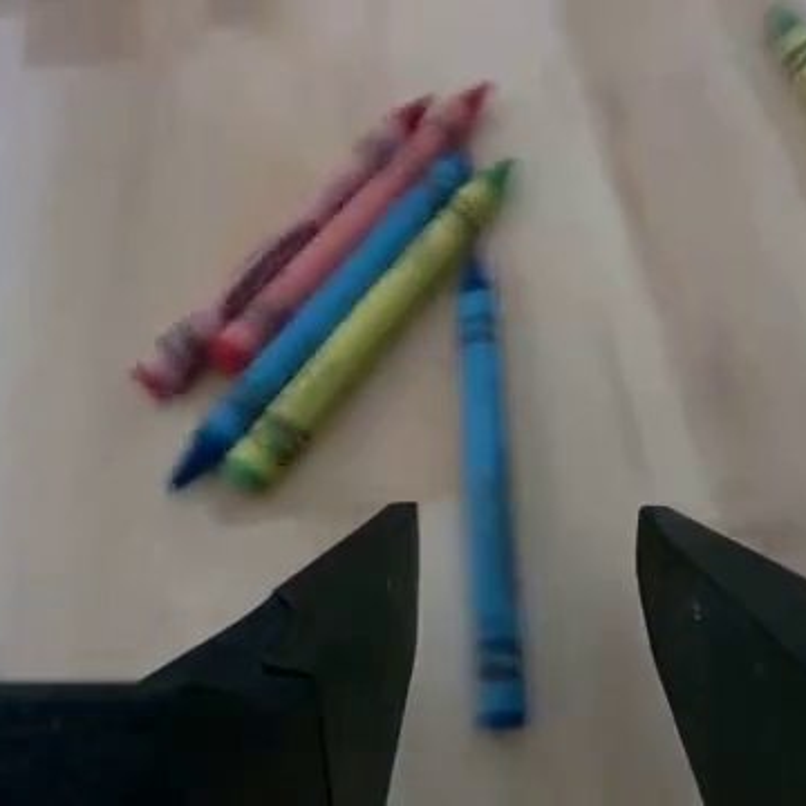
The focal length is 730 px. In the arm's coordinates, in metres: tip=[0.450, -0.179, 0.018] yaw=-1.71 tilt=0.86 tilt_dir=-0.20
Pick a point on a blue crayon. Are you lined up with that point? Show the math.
Blue crayon: at (486, 498)
Where the gripper would land if lowered vertically: (520, 566)
Offset right in the image ≈ -0.006 m
Offset up in the image ≈ 0.012 m
Image right, in the arm's axes = (cos(yaw), sin(yaw)) = (cos(-1.71), sin(-1.71)) = (-0.139, -0.990)
Image up, in the arm's axes = (-sin(yaw), cos(yaw)) = (0.990, -0.139)
Move = offset right × image right + offset up × image up = -0.006 × (-0.139, -0.990) + 0.012 × (0.990, -0.139) = (0.013, 0.004) m
Target = tip + move = (0.450, -0.179) + (0.013, 0.004) = (0.463, -0.175) m
Length of the move = √(0.013² + 0.004²) = 0.014 m
Lined up (within 0.02 m)? 0.014 < 0.02, so yes
